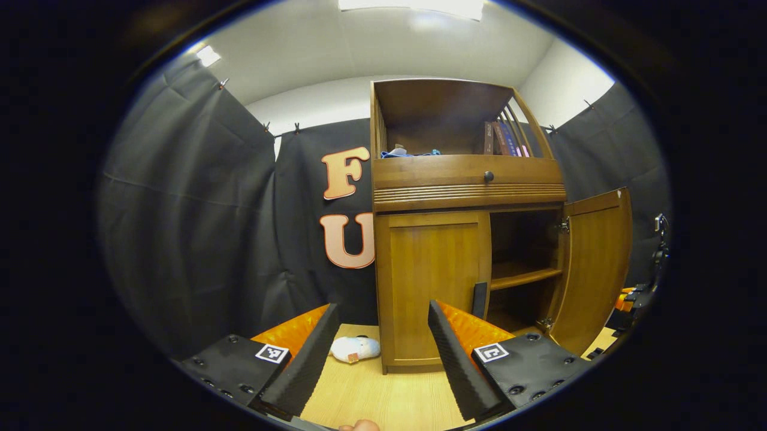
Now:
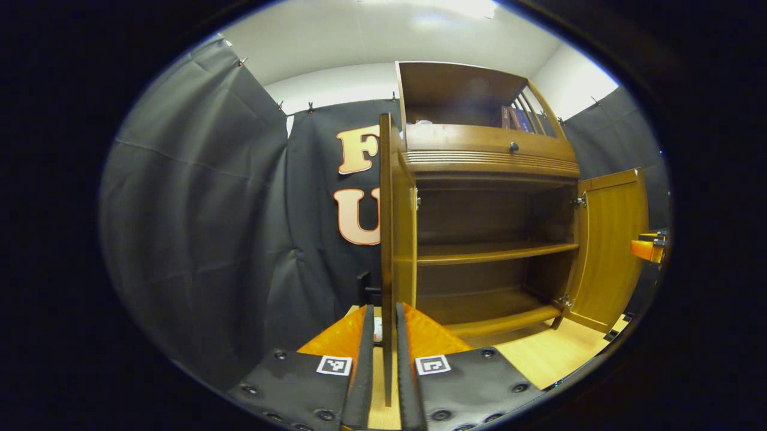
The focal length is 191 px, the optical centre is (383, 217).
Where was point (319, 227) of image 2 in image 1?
[308, 250]
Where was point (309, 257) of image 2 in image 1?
[299, 279]
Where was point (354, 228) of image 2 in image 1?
[340, 253]
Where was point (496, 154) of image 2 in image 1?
[469, 186]
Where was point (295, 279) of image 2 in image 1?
[287, 299]
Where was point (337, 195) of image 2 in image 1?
[322, 220]
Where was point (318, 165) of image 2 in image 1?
[304, 190]
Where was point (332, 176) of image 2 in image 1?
[318, 201]
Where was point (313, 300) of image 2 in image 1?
hidden
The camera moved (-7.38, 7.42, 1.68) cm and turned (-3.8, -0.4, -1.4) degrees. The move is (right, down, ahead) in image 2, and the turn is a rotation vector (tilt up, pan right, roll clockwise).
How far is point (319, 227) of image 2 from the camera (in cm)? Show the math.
In image 1: (308, 250)
Lens distortion: small
Corrected for the turn = (308, 250) rotated by (3.8, 0.4, 1.4) degrees = (310, 235)
Parallax in x = 310 − 319 = -9 px, too small to triangulate
Depth ≈ 103.9 cm
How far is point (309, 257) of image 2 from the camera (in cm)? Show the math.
In image 1: (299, 279)
Lens distortion: too large to triangulate
Depth ≈ 98.7 cm
